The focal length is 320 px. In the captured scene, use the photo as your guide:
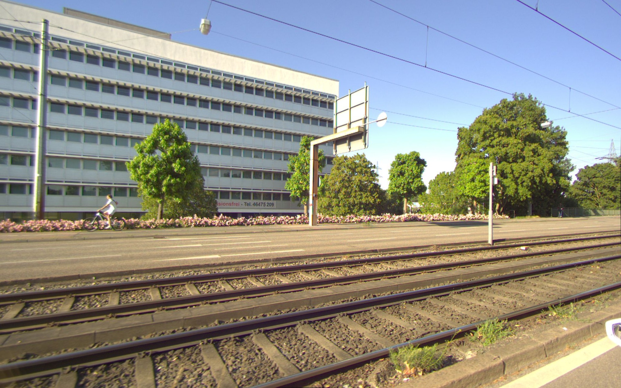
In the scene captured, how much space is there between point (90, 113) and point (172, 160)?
105 ft

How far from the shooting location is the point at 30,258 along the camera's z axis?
906 cm

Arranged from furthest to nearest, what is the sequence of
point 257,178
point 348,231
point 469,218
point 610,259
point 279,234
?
1. point 257,178
2. point 469,218
3. point 348,231
4. point 279,234
5. point 610,259

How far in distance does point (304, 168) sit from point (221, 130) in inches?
1177

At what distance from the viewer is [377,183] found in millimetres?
45471

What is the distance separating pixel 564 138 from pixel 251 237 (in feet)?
154

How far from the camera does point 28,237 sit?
13844 mm

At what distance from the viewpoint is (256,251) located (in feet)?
35.4

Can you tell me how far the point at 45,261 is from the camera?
866cm

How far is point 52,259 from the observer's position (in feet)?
29.3

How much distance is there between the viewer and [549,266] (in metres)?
8.44

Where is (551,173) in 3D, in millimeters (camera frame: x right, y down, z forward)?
(30163, -2717, 40170)

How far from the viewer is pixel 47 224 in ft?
56.2

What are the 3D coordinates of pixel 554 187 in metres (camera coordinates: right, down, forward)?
(33.51, -1.23, 44.11)

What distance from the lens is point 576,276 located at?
772 cm

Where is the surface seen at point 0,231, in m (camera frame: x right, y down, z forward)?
(-15.59, 1.67, 15.87)

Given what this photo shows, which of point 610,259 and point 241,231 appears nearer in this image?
point 610,259

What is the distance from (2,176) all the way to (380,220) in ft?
148

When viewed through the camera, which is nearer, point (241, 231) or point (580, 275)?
point (580, 275)

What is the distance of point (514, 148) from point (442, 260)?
3787cm

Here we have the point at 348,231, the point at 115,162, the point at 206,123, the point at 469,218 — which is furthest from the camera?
the point at 206,123

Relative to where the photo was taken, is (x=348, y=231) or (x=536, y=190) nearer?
(x=348, y=231)

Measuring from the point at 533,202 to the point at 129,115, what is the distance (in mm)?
57382
